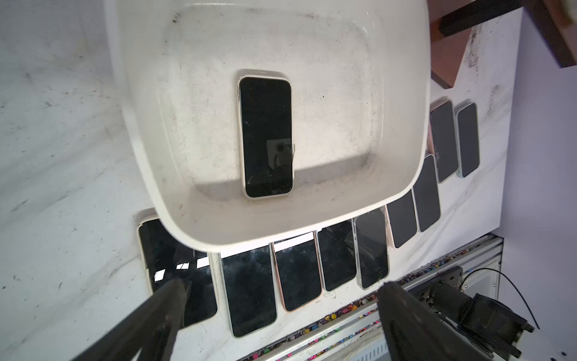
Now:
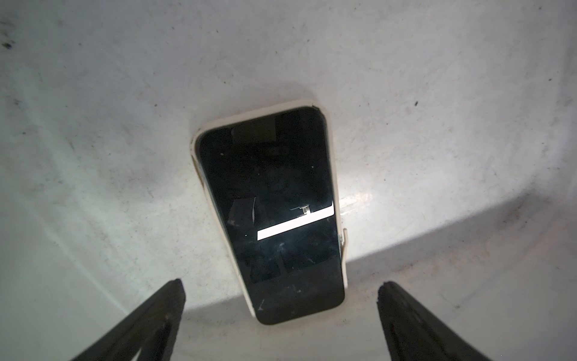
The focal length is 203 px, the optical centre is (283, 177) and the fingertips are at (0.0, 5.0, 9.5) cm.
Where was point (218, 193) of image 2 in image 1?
[243, 106]
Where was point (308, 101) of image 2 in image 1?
[286, 79]
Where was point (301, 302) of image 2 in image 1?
[270, 184]
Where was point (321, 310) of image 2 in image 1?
[280, 193]
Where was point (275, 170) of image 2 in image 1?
[270, 103]
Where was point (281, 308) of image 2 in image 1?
[259, 185]
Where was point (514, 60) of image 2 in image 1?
[354, 91]
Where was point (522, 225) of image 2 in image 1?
[368, 166]
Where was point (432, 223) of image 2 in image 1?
[332, 157]
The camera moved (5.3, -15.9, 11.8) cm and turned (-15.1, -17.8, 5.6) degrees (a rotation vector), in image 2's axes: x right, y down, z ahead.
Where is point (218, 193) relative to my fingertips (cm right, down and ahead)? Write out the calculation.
In image 1: (243, 106)
Lens distortion: small, but non-square pixels can throw off triangulation
Depth by eye ≈ 12.5 cm
Right of the camera = (x − centre x) × depth ÷ focal length = (218 − 283) × 12.5 ÷ 203 = -4.0 cm
Down from the camera = (y − centre y) × depth ÷ focal length = (193 − 177) × 12.5 ÷ 203 = 1.0 cm
Offset = (right, down, depth) − fingertips = (-4.0, 1.0, 12.5) − (0.0, 5.0, 9.5) = (-4.0, -4.0, 3.0) cm
Between the fingers? no
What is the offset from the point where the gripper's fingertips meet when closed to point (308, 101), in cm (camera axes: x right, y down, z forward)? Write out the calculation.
In image 1: (286, 79)
Lens distortion: small, but non-square pixels can throw off triangulation
Depth by eye ≈ 11.5 cm
Right of the camera ≈ 1.4 cm
Down from the camera ≈ -4.0 cm
Offset = (right, down, depth) − fingertips = (1.4, -4.0, 11.5) − (0.0, 5.0, 9.5) = (1.4, -9.0, 2.0) cm
Between the fingers? no
